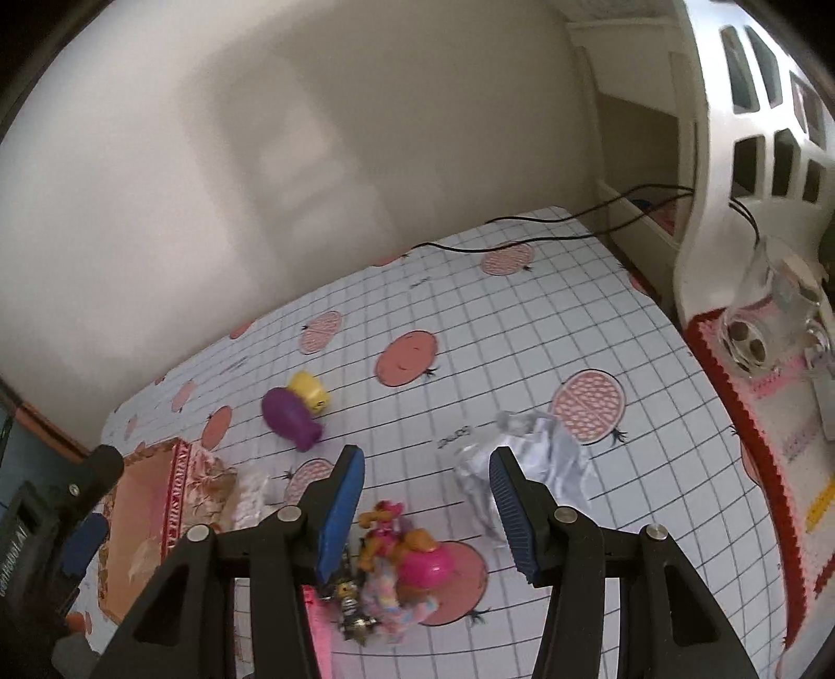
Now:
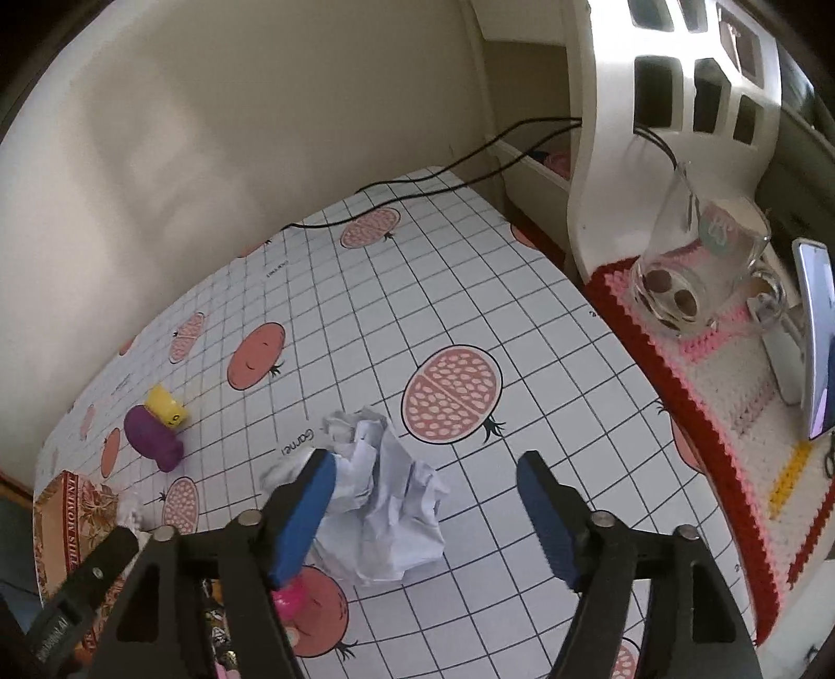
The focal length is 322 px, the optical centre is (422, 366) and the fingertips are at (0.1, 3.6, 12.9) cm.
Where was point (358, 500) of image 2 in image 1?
[539, 475]
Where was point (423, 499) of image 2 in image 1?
[581, 480]
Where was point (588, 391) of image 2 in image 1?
[685, 414]
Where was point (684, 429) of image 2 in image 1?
[749, 450]
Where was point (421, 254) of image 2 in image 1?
[557, 289]
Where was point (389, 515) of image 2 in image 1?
[554, 491]
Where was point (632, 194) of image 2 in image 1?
[725, 257]
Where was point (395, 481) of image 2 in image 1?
[561, 465]
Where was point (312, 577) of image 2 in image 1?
[458, 551]
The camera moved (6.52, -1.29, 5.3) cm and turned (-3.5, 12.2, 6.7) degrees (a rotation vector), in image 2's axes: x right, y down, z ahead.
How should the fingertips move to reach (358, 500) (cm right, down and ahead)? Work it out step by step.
Same point in image 1: (539, 475)
Lens distortion: too large to triangulate
Estimated depth ≈ 14.3 cm
Right of the camera ≈ -3.1 cm
Down from the camera ≈ 6.4 cm
From the fingertips = (right, down, depth) - fingertips = (-3.1, 6.4, 14.3) - (0.1, 3.6, 12.9) = (-3.2, 2.8, 1.4) cm
Would the fingertips close on that exact spot? no
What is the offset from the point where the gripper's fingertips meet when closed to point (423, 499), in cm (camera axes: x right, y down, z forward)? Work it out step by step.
Same point in image 1: (581, 480)
Lens distortion: too large to triangulate
Estimated depth ≈ 14.7 cm
Right of the camera ≈ 0.0 cm
Down from the camera ≈ 6.4 cm
From the fingertips = (right, down, depth) - fingertips = (0.0, 6.4, 14.7) - (0.1, 3.6, 12.9) = (-0.1, 2.8, 1.8) cm
Would the fingertips close on that exact spot? no
